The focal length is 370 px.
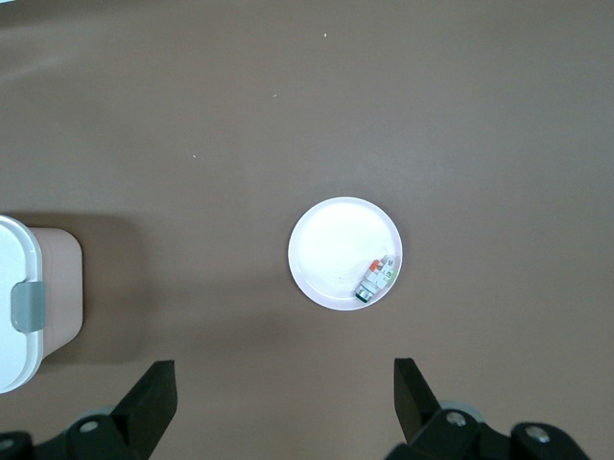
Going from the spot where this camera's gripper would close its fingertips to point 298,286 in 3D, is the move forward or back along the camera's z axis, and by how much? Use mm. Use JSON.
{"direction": "forward", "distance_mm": 441}

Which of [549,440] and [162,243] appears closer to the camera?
[549,440]

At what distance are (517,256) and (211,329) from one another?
52.7cm

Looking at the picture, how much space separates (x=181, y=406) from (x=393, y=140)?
0.578 metres

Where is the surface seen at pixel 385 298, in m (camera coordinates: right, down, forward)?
(0.127, 0.112, 0.621)

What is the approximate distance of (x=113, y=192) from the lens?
0.624 metres

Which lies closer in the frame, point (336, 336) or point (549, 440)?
point (549, 440)

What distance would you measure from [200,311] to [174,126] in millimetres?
314

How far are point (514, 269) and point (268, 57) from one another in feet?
1.770

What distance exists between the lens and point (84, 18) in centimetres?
61.4

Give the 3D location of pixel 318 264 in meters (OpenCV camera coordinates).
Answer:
(0.016, 0.054, 0.618)

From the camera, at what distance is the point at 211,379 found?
0.632 metres

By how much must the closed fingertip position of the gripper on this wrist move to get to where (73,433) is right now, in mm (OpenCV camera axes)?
(-54, -4, -63)

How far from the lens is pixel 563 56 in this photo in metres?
0.599

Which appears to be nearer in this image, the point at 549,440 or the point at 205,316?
the point at 549,440

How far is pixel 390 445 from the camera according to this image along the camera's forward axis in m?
0.629

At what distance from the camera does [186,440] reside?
0.636 meters

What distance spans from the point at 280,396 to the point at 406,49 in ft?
2.024

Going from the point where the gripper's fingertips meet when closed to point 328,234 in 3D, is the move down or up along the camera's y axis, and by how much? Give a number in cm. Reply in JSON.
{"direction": "up", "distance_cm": 5.5}

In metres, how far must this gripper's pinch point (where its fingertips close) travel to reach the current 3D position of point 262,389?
0.517

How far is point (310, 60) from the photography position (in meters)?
0.609

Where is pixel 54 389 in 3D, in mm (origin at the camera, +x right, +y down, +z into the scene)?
(-442, 275, 638)

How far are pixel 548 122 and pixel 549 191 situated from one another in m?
0.113

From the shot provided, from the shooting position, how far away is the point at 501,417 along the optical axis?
623 mm

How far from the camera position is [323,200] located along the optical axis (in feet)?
2.028
